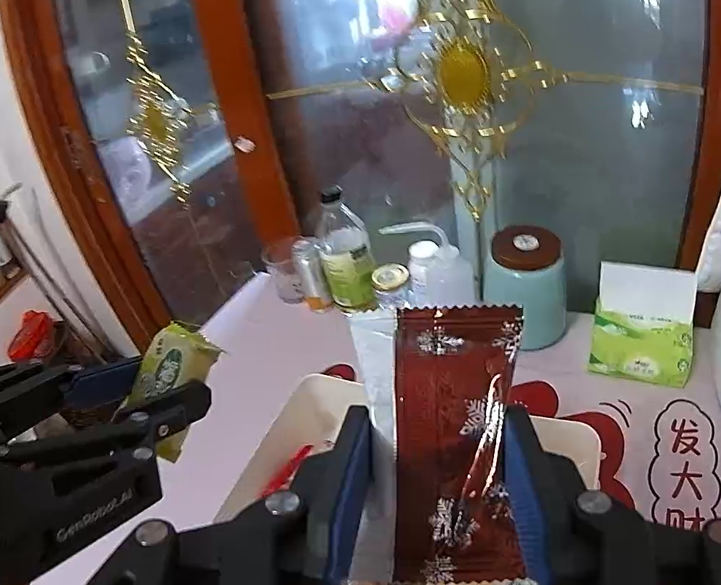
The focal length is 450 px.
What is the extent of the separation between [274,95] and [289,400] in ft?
1.445

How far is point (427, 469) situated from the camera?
0.104m

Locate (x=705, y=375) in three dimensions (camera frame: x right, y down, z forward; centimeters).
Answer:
(42.2, 10.4, 42.2)

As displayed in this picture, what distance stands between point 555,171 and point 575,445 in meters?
0.337

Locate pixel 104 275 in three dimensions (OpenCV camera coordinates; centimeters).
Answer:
(-79.2, -5.6, 120.3)

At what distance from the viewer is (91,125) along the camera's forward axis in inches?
36.91

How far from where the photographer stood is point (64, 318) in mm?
1320

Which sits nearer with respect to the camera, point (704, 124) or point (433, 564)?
point (433, 564)

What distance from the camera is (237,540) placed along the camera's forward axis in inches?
2.58

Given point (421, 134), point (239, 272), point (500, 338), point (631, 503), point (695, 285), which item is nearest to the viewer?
point (500, 338)

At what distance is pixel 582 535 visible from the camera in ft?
0.205

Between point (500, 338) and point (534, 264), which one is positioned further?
point (534, 264)

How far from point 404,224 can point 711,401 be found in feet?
1.610

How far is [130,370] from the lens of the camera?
8.04 inches

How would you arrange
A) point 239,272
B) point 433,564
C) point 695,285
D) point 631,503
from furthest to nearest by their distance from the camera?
point 239,272
point 695,285
point 631,503
point 433,564

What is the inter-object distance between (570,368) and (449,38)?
1.415 ft

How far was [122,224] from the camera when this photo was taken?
108.1cm

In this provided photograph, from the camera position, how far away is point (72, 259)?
51.25 inches

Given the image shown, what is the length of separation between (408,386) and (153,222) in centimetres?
108.2

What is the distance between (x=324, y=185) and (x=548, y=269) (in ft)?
1.210

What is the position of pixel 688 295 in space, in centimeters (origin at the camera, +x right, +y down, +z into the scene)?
(37.8, 0.2, 41.5)

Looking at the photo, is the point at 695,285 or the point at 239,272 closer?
the point at 695,285

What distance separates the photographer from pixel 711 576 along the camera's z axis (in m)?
0.042
